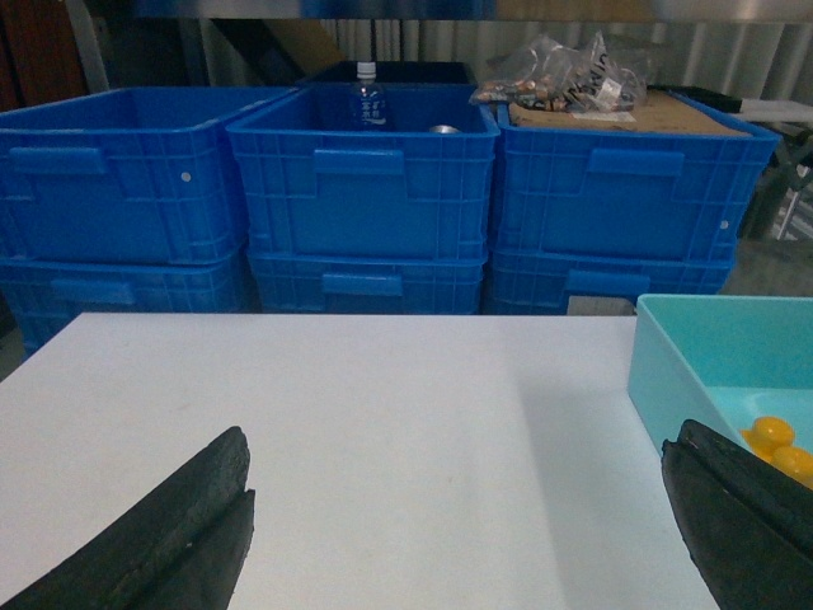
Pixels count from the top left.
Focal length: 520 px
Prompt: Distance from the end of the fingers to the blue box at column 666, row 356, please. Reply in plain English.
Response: Straight-line range from the fingertips to the blue box at column 666, row 356: 35.8 centimeters.

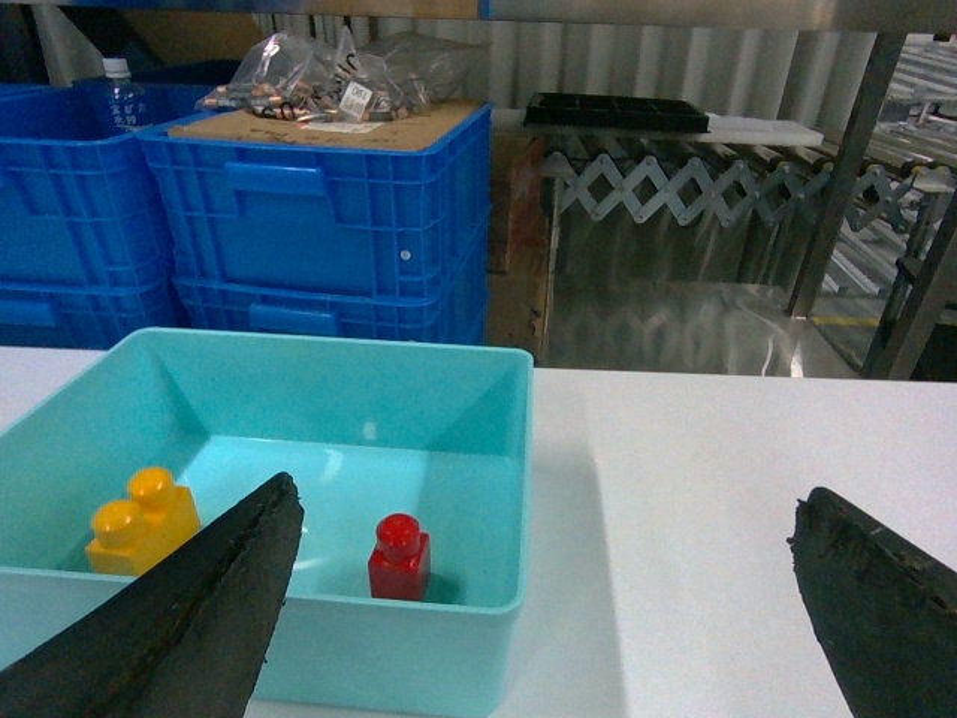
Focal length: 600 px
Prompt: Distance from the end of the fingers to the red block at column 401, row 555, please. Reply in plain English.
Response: Straight-line range from the fingertips to the red block at column 401, row 555: 26.6 centimeters.

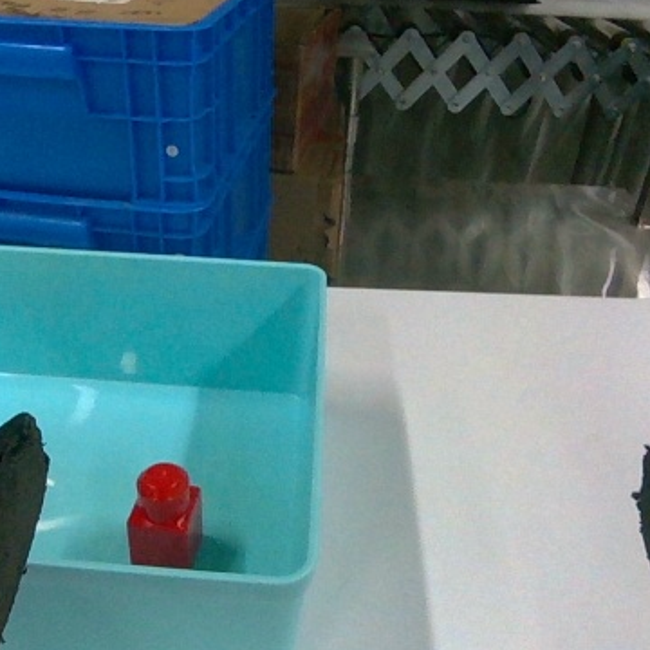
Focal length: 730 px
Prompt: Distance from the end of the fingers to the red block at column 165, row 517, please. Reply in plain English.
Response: Straight-line range from the fingertips to the red block at column 165, row 517: 26.9 centimeters.

